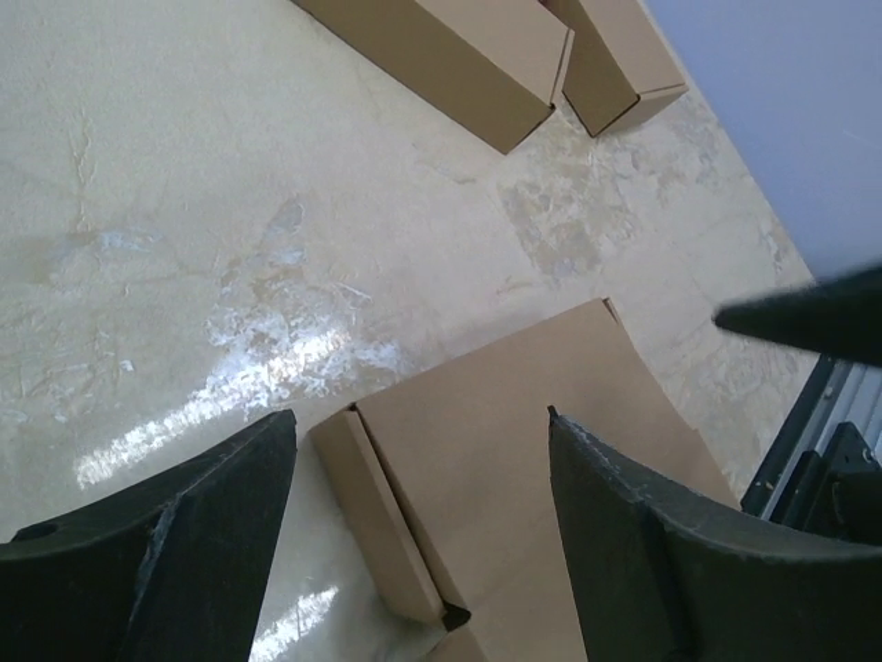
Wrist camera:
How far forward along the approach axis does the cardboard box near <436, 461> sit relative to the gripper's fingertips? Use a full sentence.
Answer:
Along where the gripper points, the separation between its tips and the cardboard box near <436, 461> is 3.0 centimetres.
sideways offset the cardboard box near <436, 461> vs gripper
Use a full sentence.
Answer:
The left/right gap between the gripper fingers and the cardboard box near <436, 461> measures 0.3 centimetres right.
